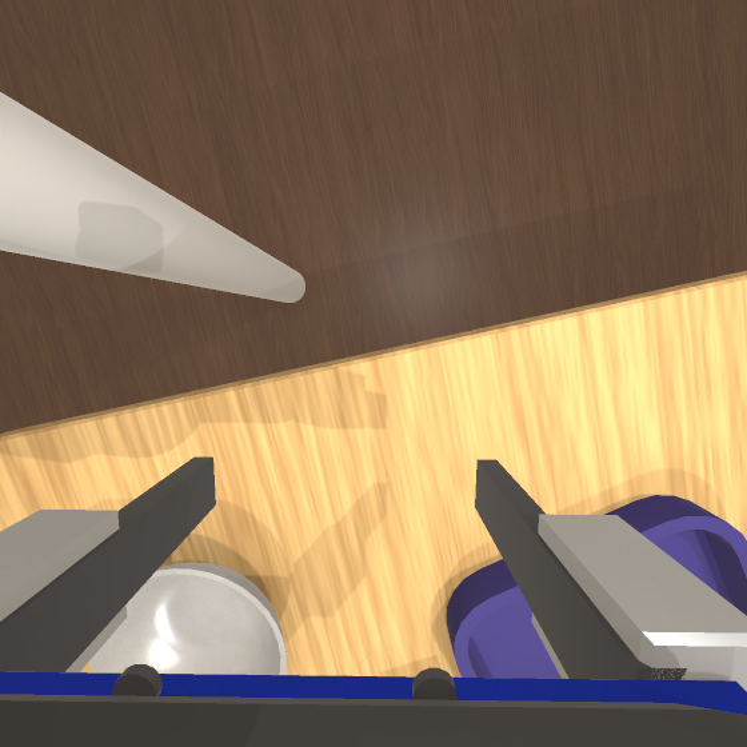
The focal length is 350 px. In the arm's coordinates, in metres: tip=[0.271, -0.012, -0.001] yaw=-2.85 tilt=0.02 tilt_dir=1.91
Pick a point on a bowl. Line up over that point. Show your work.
Bowl: pixel (196, 626)
Where the gripper would land: (356, 422)
Error right in the picture ≈ -0.093 m
Error up in the picture ≈ -0.120 m
Picture right, in the arm's axes = (cos(yaw), sin(yaw)) = (cos(-2.85), sin(-2.85)) = (-0.958, -0.287)
Picture up, in the arm's axes = (-sin(yaw), cos(yaw)) = (0.287, -0.958)
Move = error right × picture right + error up × picture up = -0.093 × (-0.958, -0.287) + (-0.120) × (0.287, -0.958) = (0.055, 0.142) m
Goal = tip + move = (0.271, -0.012) + (0.055, 0.142) = (0.326, 0.130) m
Distance to move = √(0.055² + 0.142²) = 0.152 m
Already lined up (within 0.02 m)? 0.152 ≥ 0.02, so no
